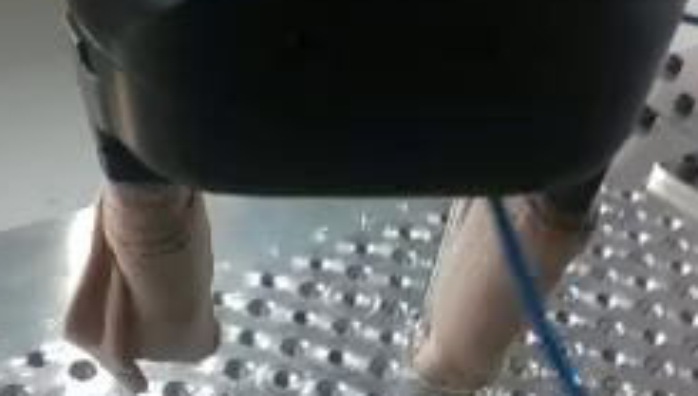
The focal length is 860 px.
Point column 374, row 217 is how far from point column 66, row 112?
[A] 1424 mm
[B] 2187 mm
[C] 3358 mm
A
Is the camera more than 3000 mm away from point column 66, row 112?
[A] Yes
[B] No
B
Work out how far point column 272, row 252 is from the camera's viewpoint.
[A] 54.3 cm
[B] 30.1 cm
B
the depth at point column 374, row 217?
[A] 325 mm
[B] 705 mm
A
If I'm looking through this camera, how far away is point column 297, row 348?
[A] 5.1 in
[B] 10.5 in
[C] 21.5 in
B
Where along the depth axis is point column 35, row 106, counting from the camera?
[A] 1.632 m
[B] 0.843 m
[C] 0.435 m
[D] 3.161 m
A
